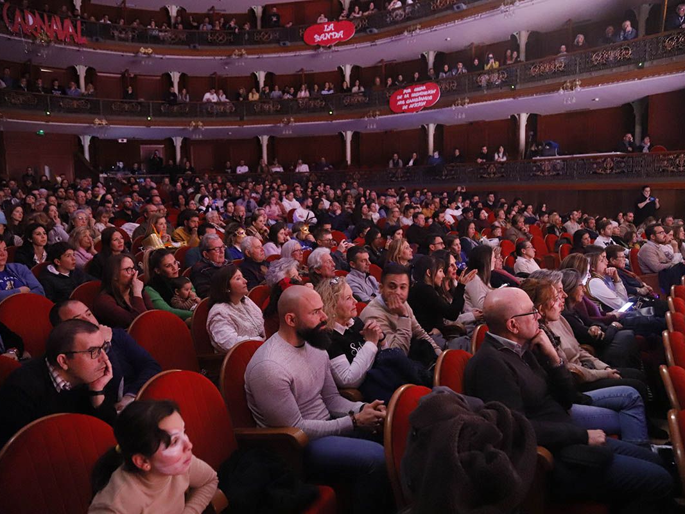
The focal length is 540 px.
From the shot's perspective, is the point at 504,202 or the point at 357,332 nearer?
the point at 357,332

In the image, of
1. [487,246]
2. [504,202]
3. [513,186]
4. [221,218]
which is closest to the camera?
[487,246]

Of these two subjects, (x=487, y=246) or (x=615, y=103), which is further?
(x=615, y=103)

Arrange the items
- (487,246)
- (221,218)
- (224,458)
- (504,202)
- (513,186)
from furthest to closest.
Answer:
(513,186) → (504,202) → (221,218) → (487,246) → (224,458)

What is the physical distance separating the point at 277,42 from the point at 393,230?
15355mm

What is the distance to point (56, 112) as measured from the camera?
17.0 metres

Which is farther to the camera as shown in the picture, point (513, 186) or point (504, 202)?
point (513, 186)

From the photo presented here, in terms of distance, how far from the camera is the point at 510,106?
52.2 feet

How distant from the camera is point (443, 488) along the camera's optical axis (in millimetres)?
1183

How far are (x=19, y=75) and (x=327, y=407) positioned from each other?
19785 mm

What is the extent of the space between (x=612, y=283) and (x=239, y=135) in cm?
1898

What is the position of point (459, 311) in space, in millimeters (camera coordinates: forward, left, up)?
(3882, -838, -394)

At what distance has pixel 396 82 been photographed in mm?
19328

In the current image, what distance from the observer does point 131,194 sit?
11.8 m

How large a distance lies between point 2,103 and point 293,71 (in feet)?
34.0

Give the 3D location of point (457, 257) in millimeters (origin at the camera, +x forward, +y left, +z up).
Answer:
(5667, -1203, -10)

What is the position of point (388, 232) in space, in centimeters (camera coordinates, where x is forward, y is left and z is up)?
(680, -57, 31)

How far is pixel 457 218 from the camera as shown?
35.6 ft

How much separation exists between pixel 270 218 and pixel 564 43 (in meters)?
10.9

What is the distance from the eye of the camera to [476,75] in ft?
51.8

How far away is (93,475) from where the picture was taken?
1.51 metres

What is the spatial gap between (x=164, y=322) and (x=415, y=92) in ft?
49.8

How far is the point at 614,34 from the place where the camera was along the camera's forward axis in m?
14.7
